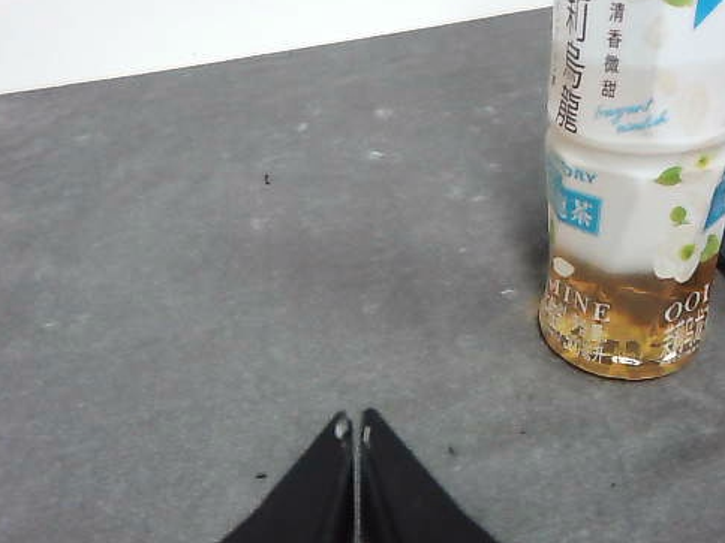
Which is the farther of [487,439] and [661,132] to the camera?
[487,439]

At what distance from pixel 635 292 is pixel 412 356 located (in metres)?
0.098

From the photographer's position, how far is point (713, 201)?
212mm

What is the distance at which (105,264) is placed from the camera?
1.268 ft

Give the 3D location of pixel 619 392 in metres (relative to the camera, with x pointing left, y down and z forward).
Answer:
(-0.099, 0.047, 0.263)

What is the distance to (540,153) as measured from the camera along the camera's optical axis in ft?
1.401

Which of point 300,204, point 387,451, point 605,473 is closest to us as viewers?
point 387,451

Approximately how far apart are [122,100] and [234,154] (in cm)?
18.9

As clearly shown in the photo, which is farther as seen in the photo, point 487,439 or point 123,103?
point 123,103

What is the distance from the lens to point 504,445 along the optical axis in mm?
249

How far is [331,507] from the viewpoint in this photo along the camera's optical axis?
0.090 m

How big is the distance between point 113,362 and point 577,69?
23.5 cm

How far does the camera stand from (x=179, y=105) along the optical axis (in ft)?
1.899

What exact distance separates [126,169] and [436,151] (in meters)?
0.221

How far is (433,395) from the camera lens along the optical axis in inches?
10.79

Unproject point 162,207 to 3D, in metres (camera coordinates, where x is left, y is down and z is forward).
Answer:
(0.128, -0.041, 0.434)

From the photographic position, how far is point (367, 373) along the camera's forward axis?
28.9 centimetres

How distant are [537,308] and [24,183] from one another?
37.9 centimetres

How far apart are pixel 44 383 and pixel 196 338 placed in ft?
0.231

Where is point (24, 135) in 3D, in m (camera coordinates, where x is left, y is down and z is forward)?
(0.283, -0.115, 0.571)

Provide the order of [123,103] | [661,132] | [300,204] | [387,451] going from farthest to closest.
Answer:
[123,103] > [300,204] > [661,132] > [387,451]

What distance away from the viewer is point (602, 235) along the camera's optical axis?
9.02 inches

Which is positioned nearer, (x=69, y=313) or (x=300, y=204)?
(x=69, y=313)
